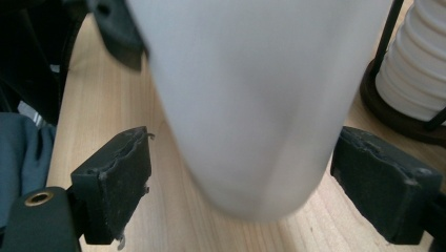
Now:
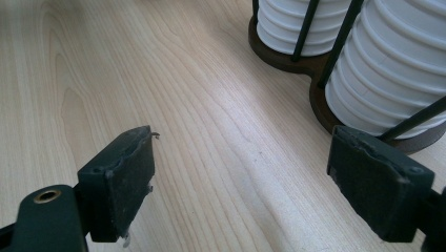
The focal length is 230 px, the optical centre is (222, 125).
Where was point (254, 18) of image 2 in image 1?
[372, 69]
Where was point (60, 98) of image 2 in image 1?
[156, 130]
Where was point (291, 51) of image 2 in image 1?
[426, 118]
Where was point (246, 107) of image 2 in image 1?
hidden
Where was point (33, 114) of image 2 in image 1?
hidden
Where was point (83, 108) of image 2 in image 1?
[176, 146]
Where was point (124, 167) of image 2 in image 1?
on the gripper
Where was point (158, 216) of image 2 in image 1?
out of view
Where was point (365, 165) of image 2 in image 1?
on the gripper
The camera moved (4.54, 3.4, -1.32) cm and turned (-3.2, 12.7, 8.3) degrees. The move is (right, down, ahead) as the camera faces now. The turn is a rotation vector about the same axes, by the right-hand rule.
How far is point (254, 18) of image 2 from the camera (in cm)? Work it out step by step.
Match in image 1: (372, 69)
Lens distortion: small
Corrected for the turn = (372, 69) rotated by (3.2, -12.7, -8.3) degrees = (300, 46)
Parallax in x = 300 - 254 = 46 px
Pixels from centre = 300 - 222 = 78 px
Depth = (focal length * move right - pixels from centre * move ahead) / parallax = (230 * 4.54 - 78 * (-1.32)) / 46 = (1044.2 - (-102.96)) / 46 = 1147.16 / 46 = 24.9 cm
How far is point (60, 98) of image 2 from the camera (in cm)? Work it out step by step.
Match in image 1: (156, 130)
Lens distortion: small
Corrected for the turn = (156, 130) rotated by (3.2, -12.7, -8.3) degrees = (97, 131)
Parallax in x = 97 - 60 = 37 px
Pixels from centre = 97 - 222 = -125 px
Depth = (focal length * move right - pixels from centre * move ahead) / parallax = (230 * 4.54 - (-125) * (-1.32)) / 37 = (1044.2 - 165) / 37 = 879.2 / 37 = 23.8 cm
